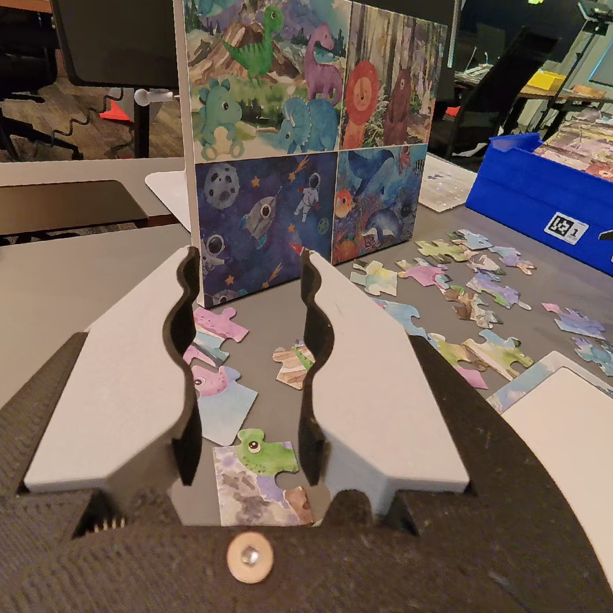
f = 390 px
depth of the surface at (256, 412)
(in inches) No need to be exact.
10
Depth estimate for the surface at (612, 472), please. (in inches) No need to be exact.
11
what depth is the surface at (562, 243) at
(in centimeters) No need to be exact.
58
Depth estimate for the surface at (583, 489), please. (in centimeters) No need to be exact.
27
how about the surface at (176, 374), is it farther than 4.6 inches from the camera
No
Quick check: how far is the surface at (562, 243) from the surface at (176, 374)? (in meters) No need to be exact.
0.63
